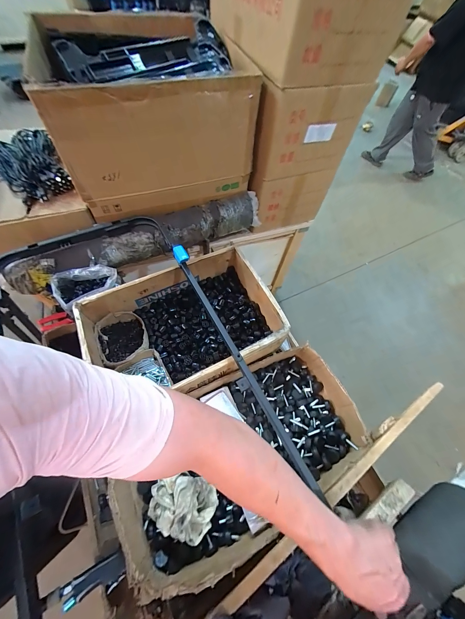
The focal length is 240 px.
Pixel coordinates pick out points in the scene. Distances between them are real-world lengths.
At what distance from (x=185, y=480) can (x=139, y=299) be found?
51.9 cm

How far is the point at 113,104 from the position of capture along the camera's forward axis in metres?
0.586

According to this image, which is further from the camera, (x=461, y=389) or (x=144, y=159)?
(x=461, y=389)

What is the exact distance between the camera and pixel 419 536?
1.472 feet

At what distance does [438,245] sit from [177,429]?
8.579 feet

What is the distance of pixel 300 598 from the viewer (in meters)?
0.410

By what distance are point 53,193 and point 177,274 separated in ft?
1.595

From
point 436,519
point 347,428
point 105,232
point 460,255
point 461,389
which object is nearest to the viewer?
point 436,519

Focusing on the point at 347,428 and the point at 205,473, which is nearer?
the point at 205,473

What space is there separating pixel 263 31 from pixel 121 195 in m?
0.597

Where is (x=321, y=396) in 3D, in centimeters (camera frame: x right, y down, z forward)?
(27.0, 26.3, 71.1)

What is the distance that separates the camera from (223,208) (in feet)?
2.832

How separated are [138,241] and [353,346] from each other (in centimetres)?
165.5

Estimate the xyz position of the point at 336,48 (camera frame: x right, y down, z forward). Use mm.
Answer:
(267, -669, 601)

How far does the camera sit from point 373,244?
180.9 cm

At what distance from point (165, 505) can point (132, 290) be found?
548 millimetres

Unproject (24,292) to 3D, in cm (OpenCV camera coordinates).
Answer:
(-64.3, -5.3, 72.5)

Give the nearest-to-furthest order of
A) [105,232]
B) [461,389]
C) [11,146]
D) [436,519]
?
[436,519]
[105,232]
[11,146]
[461,389]

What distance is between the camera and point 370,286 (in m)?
1.801

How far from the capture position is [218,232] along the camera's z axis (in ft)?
2.983

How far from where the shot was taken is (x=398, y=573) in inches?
12.71

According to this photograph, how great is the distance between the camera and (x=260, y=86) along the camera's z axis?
62.9 centimetres
